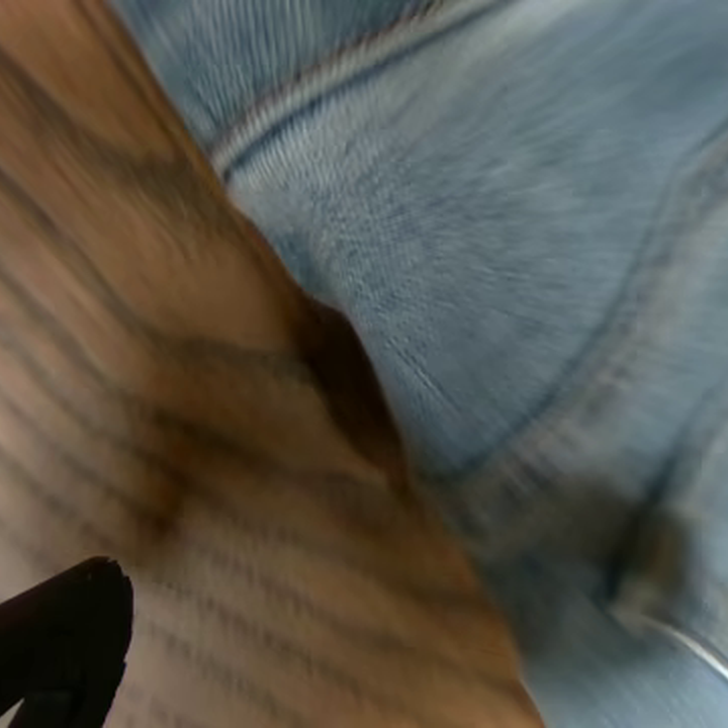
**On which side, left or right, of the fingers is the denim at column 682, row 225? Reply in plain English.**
The denim at column 682, row 225 lies to the gripper's right.

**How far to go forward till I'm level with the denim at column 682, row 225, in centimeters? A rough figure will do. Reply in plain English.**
Counting only the direction the gripper points, the denim at column 682, row 225 is ahead of the jaw tips by 6 centimeters.

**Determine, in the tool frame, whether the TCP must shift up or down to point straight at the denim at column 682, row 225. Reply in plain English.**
To aim directly at the denim at column 682, row 225, the end effector must shift, in its own frame, up.

